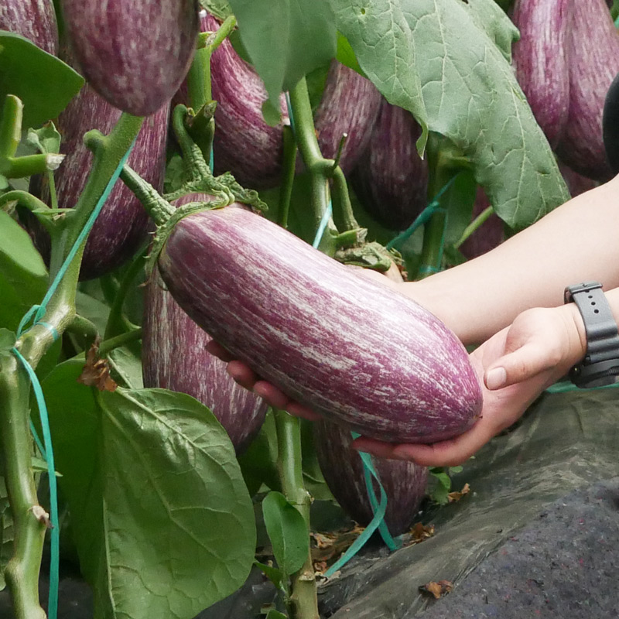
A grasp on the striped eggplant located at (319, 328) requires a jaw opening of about 9.8 cm.
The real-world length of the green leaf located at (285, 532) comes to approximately 6.4 cm.
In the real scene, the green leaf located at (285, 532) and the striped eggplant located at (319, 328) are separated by 20.4 cm, point to point.
